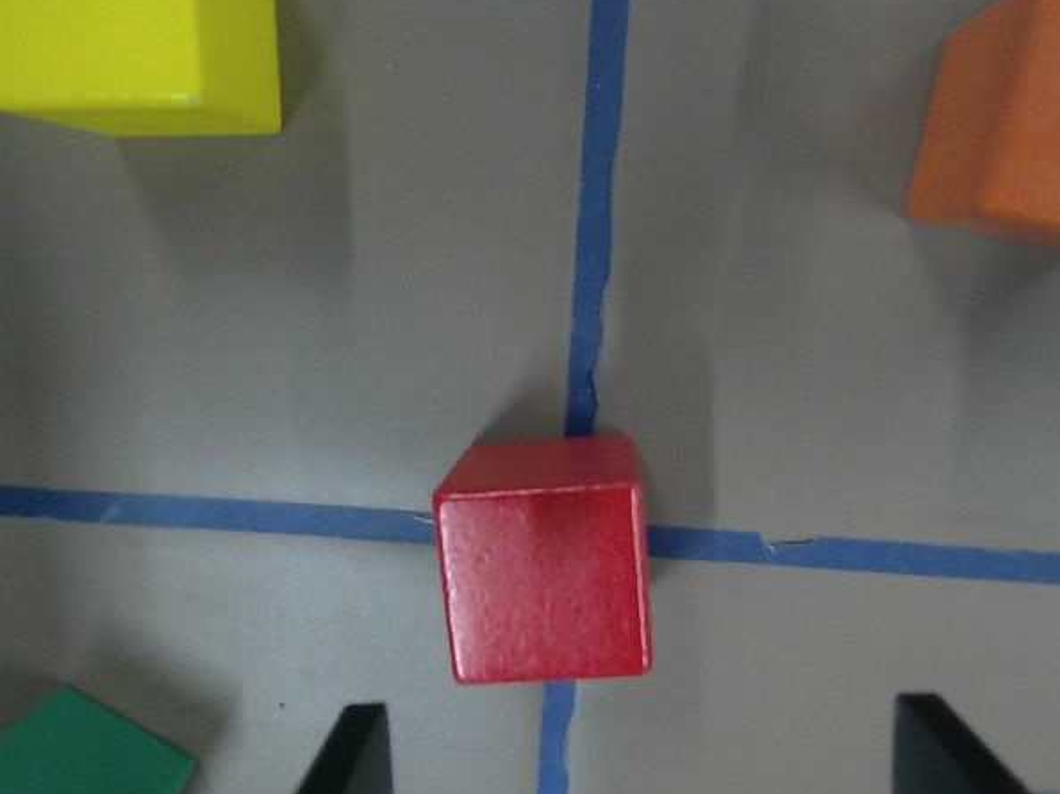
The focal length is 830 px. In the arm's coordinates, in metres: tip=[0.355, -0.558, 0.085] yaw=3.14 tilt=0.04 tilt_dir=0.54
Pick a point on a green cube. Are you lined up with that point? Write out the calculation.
Green cube: at (90, 778)
Where the gripper would land: (630, 635)
Error right in the image ≈ -0.155 m
Error up in the image ≈ -0.052 m
Image right, in the arm's axes = (cos(yaw), sin(yaw)) = (cos(3.14), sin(3.14)) = (-1.000, 0.002)
Image up, in the arm's axes = (-sin(yaw), cos(yaw)) = (-0.002, -1.000)
Move = error right × image right + error up × image up = -0.155 × (-1.000, 0.002) + (-0.052) × (-0.002, -1.000) = (0.155, 0.052) m
Goal = tip + move = (0.355, -0.558) + (0.155, 0.052) = (0.510, -0.506) m
Length of the move = √(0.155² + 0.052²) = 0.163 m
Lined up (within 0.02 m)? 0.163 ≥ 0.02, so no
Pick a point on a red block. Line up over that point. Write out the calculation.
Red block: at (541, 520)
Where the gripper would land: (630, 635)
Error right in the image ≈ -0.021 m
Error up in the image ≈ 0.029 m
Image right, in the arm's axes = (cos(yaw), sin(yaw)) = (cos(3.14), sin(3.14)) = (-1.000, 0.002)
Image up, in the arm's axes = (-sin(yaw), cos(yaw)) = (-0.002, -1.000)
Move = error right × image right + error up × image up = -0.021 × (-1.000, 0.002) + 0.029 × (-0.002, -1.000) = (0.021, -0.029) m
Goal = tip + move = (0.355, -0.558) + (0.021, -0.029) = (0.376, -0.587) m
Length of the move = √(0.021² + (-0.029)²) = 0.036 m
Lined up before moving (within 0.02 m)? 0.036 ≥ 0.02, so no
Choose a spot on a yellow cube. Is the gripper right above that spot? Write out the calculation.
Yellow cube: at (116, 61)
Where the gripper would land: (630, 635)
Error right in the image ≈ -0.107 m
Error up in the image ≈ 0.133 m
Image right, in the arm's axes = (cos(yaw), sin(yaw)) = (cos(3.14), sin(3.14)) = (-1.000, 0.002)
Image up, in the arm's axes = (-sin(yaw), cos(yaw)) = (-0.002, -1.000)
Move = error right × image right + error up × image up = -0.107 × (-1.000, 0.002) + 0.133 × (-0.002, -1.000) = (0.107, -0.133) m
Goal = tip + move = (0.355, -0.558) + (0.107, -0.133) = (0.462, -0.691) m
Length of the move = √(0.107² + (-0.133)²) = 0.171 m
Lined up (within 0.02 m)? 0.171 ≥ 0.02, so no
